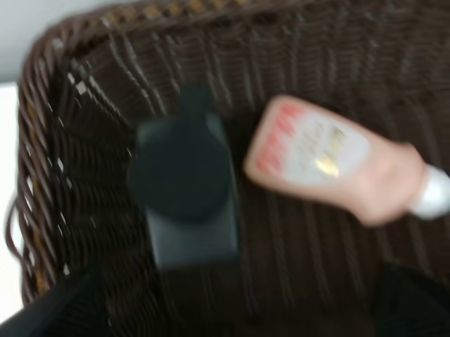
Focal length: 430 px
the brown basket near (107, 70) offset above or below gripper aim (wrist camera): 4.0 cm up
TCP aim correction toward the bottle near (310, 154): 3.7 cm right, 0.2 cm up
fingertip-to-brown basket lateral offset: 6.0 cm left
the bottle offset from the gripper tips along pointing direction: 9.3 cm
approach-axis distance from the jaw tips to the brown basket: 10.4 cm
